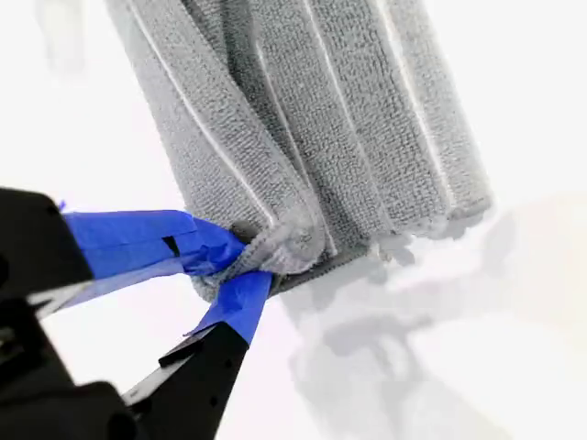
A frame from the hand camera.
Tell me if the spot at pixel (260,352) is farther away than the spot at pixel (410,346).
Yes.
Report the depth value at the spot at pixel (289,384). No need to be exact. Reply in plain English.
Looks like 0.20 meters.
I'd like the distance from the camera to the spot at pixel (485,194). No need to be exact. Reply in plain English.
Approximately 0.15 meters.
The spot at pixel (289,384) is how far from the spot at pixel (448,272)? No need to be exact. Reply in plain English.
Around 0.10 meters, point to point.
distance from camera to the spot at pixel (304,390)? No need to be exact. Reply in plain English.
Somewhere near 0.20 meters.
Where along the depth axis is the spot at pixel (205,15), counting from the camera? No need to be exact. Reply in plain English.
Estimated at 0.15 meters.
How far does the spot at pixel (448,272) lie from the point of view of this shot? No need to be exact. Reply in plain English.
I'd say 0.16 meters.
